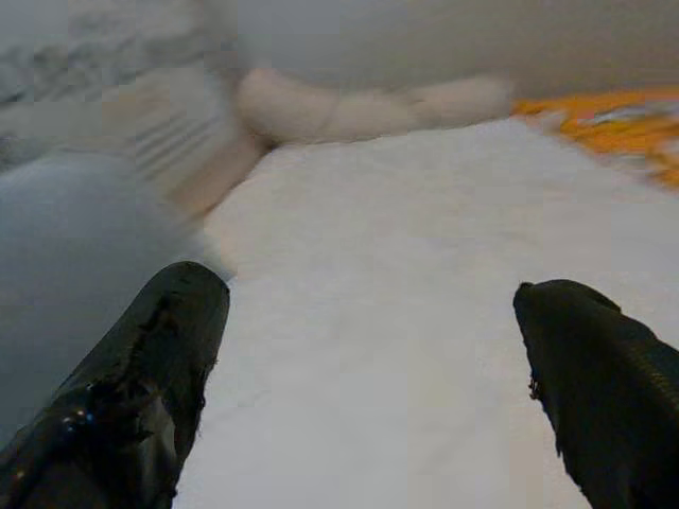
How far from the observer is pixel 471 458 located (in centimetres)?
30.0

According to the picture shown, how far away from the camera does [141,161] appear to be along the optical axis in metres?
0.686

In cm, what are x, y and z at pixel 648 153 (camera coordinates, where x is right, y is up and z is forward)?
(55.0, 17.7, 76.9)

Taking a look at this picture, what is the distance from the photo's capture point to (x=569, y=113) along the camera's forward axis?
103.5 centimetres

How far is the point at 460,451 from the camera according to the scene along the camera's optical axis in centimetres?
30.6

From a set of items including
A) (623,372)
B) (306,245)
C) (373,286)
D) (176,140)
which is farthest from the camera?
(176,140)

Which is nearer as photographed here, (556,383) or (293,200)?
(556,383)

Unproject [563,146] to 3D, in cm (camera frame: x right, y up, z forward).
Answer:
(44.8, 21.2, 86.4)

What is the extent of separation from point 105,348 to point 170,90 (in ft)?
2.867

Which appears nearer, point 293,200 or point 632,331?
point 632,331

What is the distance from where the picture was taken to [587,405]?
0.074 m

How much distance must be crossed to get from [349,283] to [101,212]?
273 millimetres

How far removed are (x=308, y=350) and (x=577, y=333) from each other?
0.355 m

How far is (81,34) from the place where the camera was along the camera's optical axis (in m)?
0.633

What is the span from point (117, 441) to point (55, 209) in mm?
374

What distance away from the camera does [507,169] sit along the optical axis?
81.1 centimetres

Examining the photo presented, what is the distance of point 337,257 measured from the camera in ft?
1.916

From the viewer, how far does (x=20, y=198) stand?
13.74 inches

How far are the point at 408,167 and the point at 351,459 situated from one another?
66.9cm

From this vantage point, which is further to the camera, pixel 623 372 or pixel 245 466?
pixel 245 466

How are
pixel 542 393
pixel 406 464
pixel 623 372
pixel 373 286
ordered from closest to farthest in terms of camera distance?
pixel 623 372 < pixel 542 393 < pixel 406 464 < pixel 373 286

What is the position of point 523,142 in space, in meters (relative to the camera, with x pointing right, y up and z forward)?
(0.390, 0.234, 0.920)

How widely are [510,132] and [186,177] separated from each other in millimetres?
718
